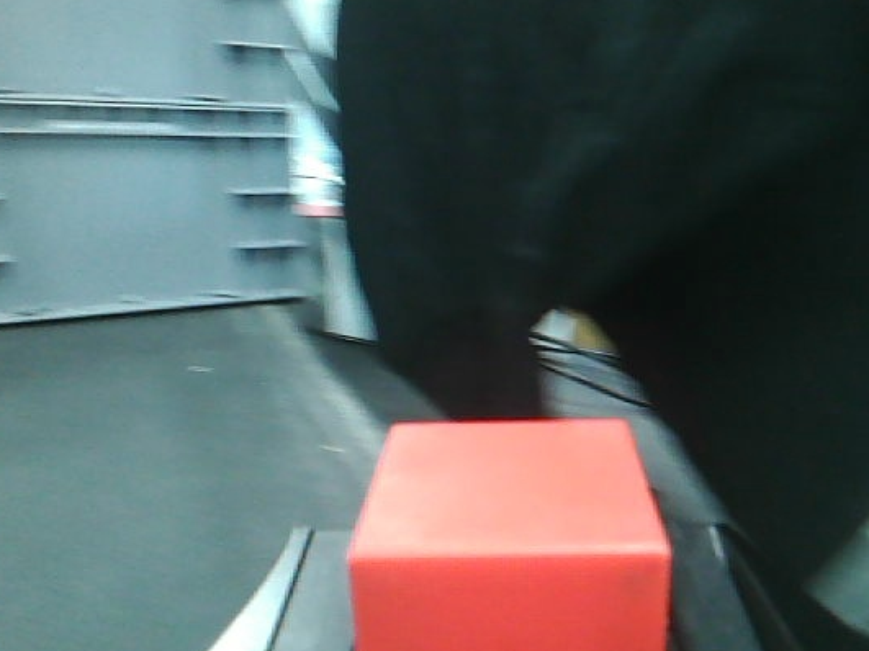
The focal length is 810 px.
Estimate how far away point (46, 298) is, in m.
1.001
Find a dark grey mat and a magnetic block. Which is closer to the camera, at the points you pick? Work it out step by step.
Dark grey mat: pixel (126, 470), depth ≈ 66.3 cm
Magnetic block: pixel (511, 592), depth ≈ 8.1 cm
Depths: 8.1 < 66.3
Closer: magnetic block
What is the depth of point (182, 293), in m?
1.078
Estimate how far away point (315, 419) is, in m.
0.786
